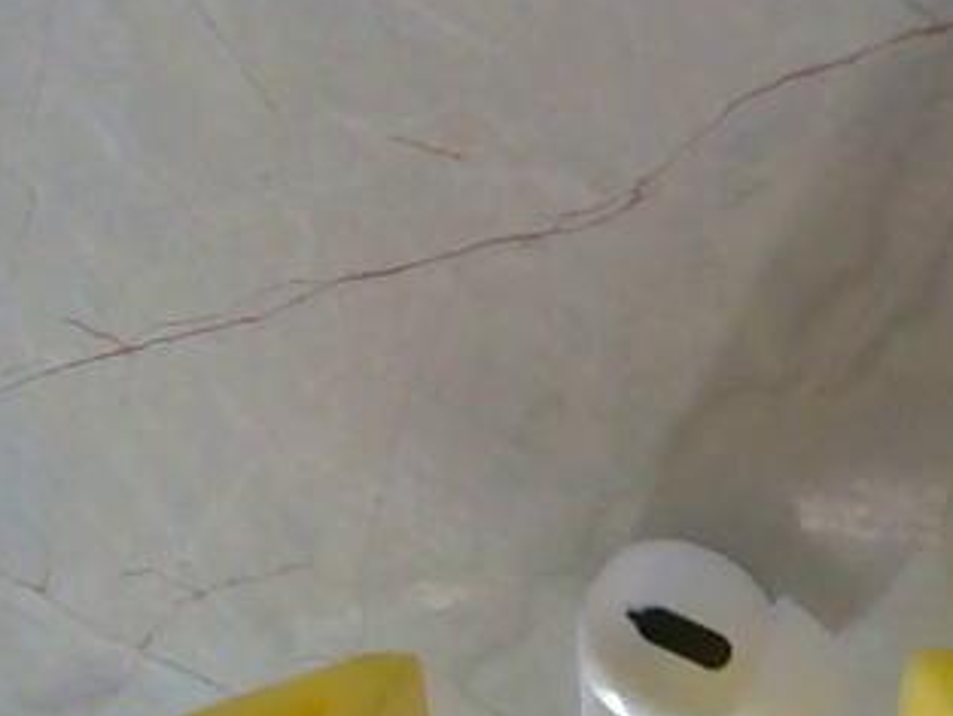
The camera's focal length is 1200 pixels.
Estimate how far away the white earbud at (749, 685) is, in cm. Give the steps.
Physical size: about 2.4 cm
Endpoints: (583, 691), (839, 683)
Size in pixels = sqrt((839 - 583)^2 + (691 - 683)^2) = 256 px
Distance from the camera = focal length * physical size / size in pixels = 1200 * 2.4 / 256 = 11.2 cm
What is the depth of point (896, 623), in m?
0.102
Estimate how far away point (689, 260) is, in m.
0.097
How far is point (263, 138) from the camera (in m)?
0.107
